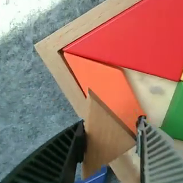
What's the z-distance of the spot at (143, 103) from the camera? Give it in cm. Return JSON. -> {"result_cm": 15}
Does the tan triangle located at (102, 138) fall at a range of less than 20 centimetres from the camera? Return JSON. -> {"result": true}
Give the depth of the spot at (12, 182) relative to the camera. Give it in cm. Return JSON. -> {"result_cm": 9}
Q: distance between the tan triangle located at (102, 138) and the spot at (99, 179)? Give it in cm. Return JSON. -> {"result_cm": 5}
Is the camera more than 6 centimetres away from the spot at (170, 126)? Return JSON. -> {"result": true}
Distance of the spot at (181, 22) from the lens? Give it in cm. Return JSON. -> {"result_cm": 13}
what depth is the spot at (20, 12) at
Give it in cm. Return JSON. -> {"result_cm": 14}
